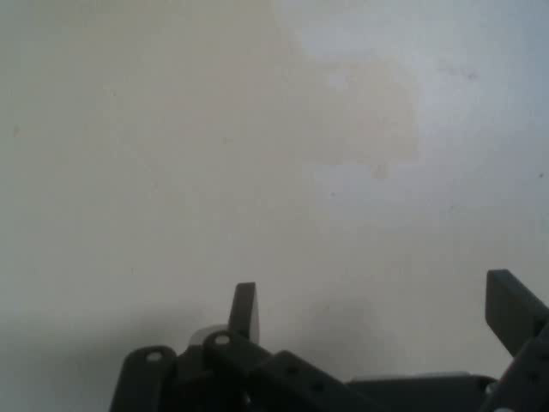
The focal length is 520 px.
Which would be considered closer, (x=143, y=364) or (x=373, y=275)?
(x=143, y=364)

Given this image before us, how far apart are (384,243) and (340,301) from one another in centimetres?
4.2

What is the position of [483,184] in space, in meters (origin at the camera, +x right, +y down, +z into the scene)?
(0.120, -0.012, 0.301)

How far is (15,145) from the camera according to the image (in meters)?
0.287

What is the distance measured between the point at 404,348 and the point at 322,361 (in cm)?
4.8

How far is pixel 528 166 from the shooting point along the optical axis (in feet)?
0.990

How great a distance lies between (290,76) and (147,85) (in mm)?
80

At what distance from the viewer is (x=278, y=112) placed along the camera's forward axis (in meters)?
0.294

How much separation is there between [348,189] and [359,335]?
8.4cm

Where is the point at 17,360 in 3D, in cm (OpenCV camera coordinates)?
(-14.3, 8.6, 29.1)

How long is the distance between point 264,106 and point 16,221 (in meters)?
0.151

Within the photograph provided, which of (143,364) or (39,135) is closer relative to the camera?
(143,364)

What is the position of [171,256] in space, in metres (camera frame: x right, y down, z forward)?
(-0.058, 0.029, 0.293)

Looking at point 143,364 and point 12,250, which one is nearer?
point 143,364

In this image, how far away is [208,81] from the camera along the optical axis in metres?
0.292

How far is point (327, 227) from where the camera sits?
29.7cm

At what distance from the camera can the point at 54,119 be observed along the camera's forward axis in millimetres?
288

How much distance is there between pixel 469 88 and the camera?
0.980 ft

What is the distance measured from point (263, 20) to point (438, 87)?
0.349 feet

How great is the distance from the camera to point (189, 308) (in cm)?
29.5

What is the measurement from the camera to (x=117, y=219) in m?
0.291
